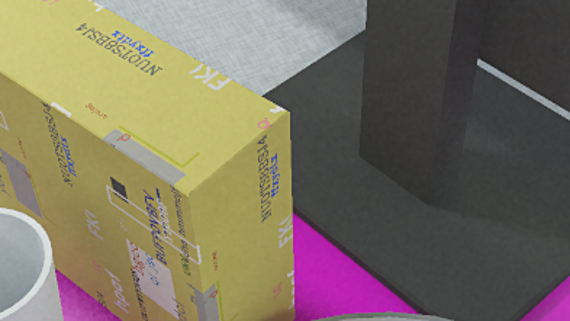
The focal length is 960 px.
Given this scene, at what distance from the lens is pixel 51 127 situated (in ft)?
1.394

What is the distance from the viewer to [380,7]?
1.627 feet

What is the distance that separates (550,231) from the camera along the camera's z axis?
0.540 meters

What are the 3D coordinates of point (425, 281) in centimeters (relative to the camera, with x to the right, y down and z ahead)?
(7.5, 6.5, 51.9)

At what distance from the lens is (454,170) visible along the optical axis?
1.820 feet

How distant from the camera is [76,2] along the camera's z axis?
0.460m

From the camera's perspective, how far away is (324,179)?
0.571 metres

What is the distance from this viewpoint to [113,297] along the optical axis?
50.3 centimetres

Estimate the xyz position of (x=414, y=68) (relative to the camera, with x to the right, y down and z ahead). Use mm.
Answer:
(66, -47, 501)

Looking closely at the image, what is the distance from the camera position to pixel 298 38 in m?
0.679

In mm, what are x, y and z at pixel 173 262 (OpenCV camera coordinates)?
(-49, 45, 421)

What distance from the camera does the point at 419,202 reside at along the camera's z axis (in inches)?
21.94
